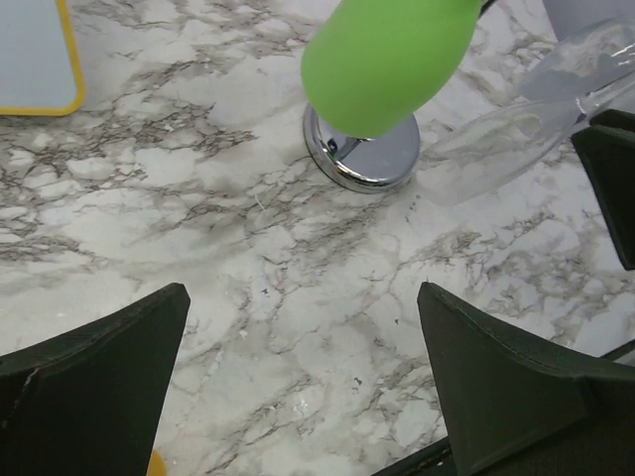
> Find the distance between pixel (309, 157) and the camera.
Roughly 44.4 cm from the viewpoint.
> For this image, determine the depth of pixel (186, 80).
I'd estimate 41.4 cm.
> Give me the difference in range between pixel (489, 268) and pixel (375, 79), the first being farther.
Around 28.4 cm, I think.
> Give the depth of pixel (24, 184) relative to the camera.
It's roughly 34.3 cm from the lens.
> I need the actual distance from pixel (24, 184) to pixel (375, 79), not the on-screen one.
roughly 32.4 cm
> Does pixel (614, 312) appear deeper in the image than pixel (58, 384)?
Yes
